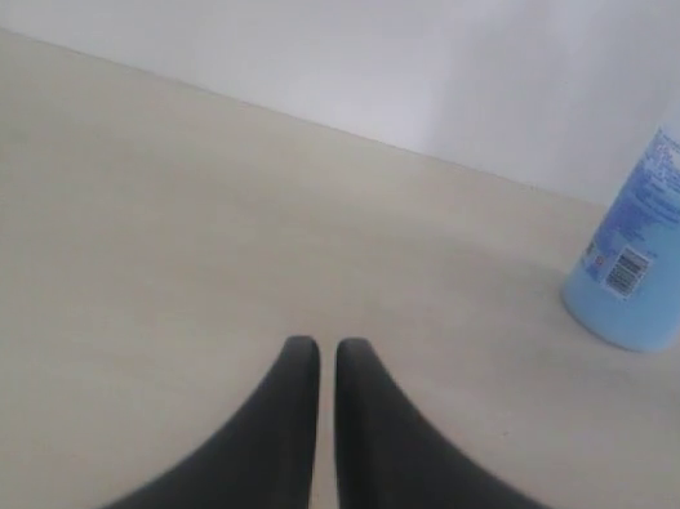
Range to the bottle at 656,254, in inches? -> 17.7 inches
